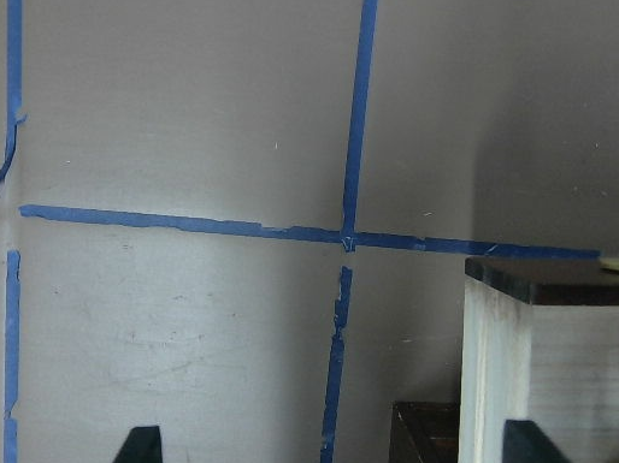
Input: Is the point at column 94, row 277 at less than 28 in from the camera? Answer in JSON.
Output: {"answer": true}
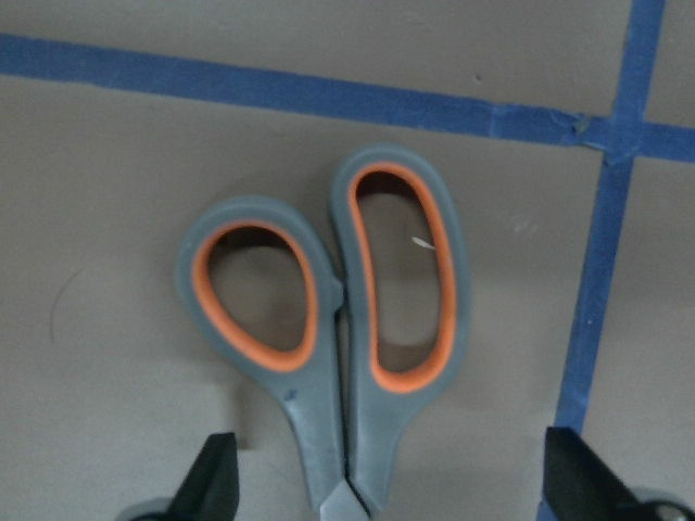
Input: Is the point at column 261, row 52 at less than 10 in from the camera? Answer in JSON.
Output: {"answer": true}
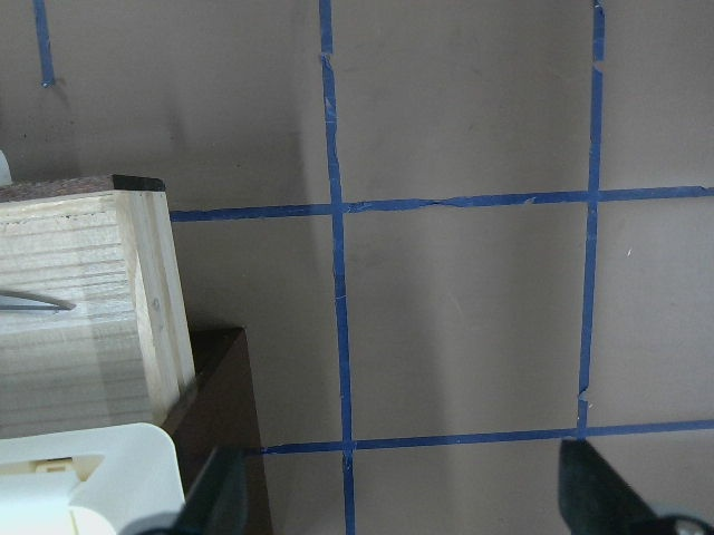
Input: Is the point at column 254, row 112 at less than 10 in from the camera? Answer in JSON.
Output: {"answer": false}
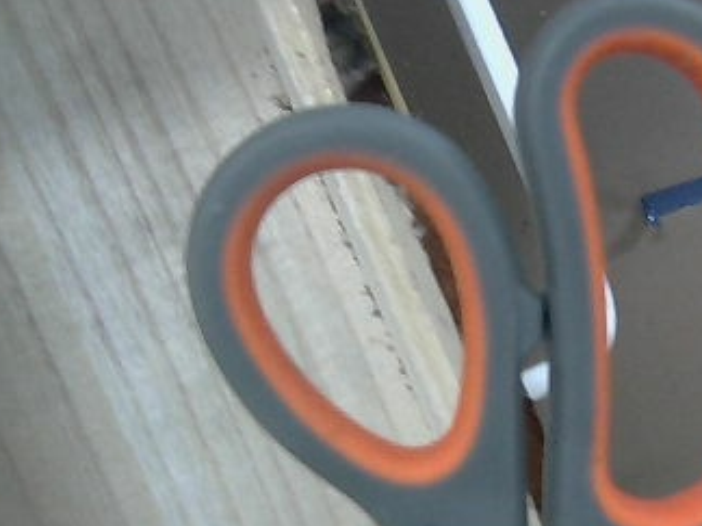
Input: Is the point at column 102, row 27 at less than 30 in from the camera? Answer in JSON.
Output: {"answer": true}
